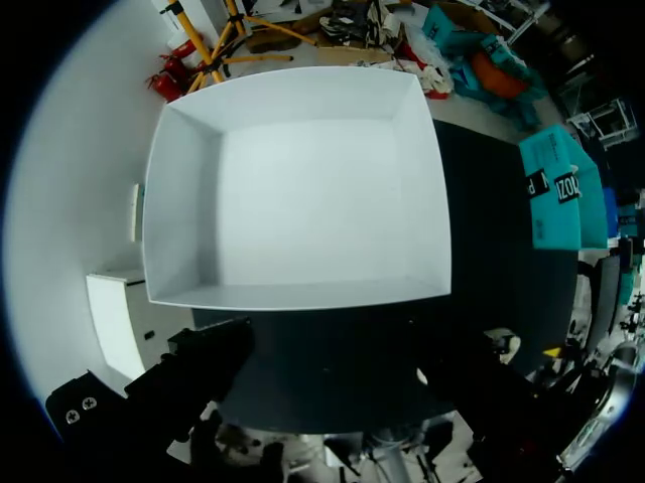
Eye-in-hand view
[INFO] the surface at 240,238 observed depth: 34 centimeters.
[INFO] depth of the surface at 266,246: 34 centimeters.
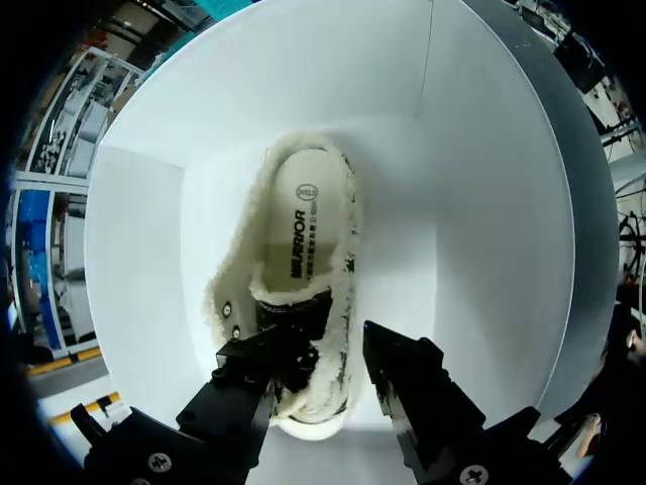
[INFO] the cream fleece-lined shoe at 304,263 observed depth: 16 centimeters.
[INFO] depth of the surface at 341,142: 18 centimeters.
